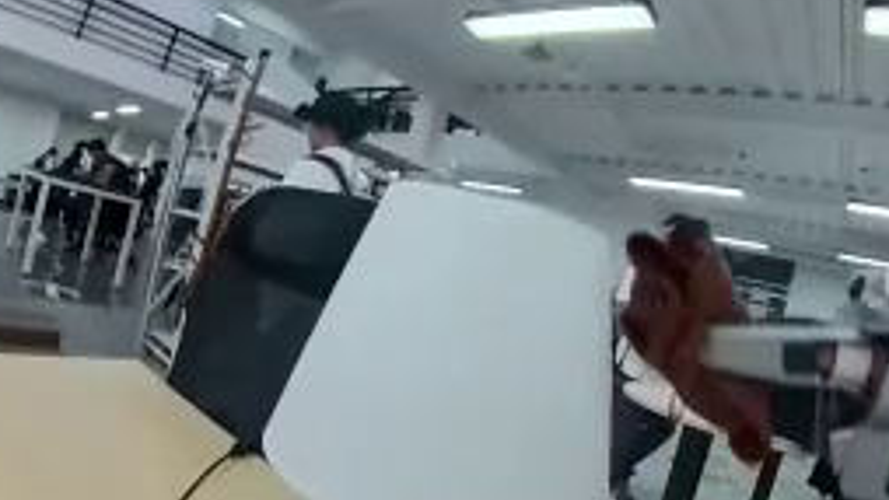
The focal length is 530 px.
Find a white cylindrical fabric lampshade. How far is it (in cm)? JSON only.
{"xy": [442, 407], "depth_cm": 24.8}
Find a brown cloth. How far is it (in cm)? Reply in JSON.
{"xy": [684, 281], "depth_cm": 30.3}
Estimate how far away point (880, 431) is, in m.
0.256
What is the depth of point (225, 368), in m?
0.818
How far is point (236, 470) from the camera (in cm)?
63.1
